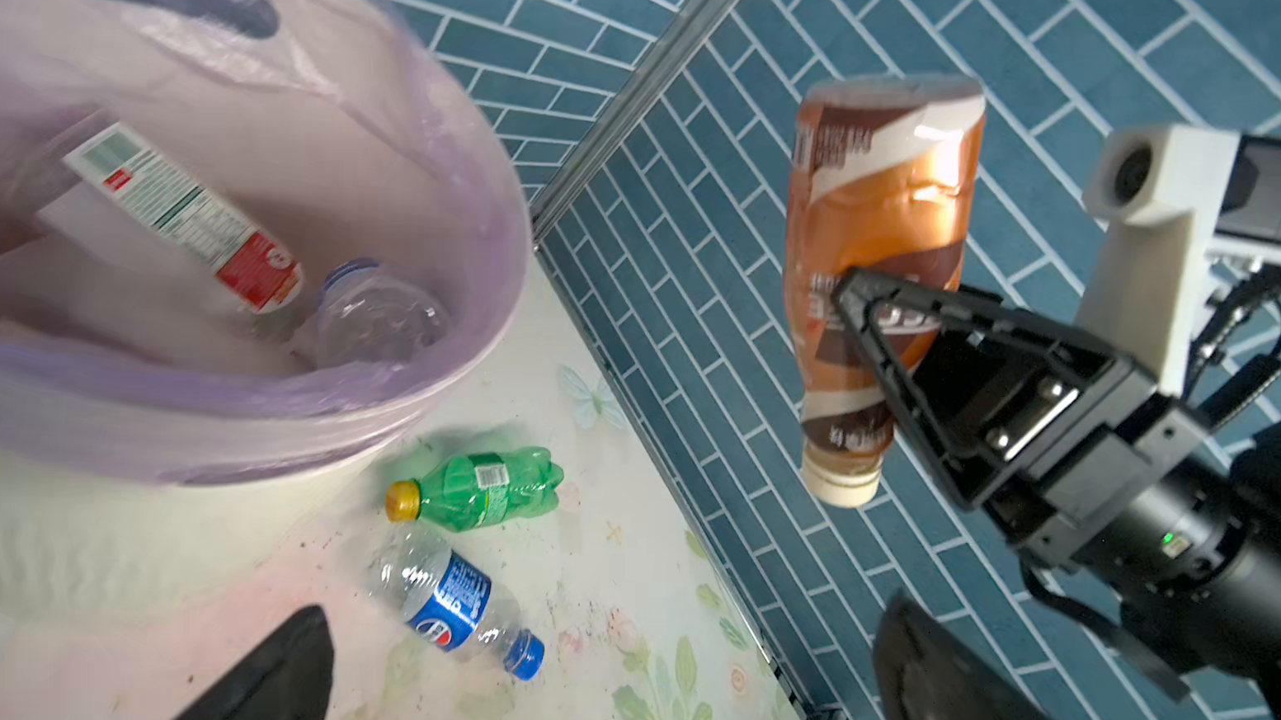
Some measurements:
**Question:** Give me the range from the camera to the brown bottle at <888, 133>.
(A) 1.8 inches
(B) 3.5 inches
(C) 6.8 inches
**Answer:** C

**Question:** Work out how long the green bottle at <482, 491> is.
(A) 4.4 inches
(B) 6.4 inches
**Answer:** B

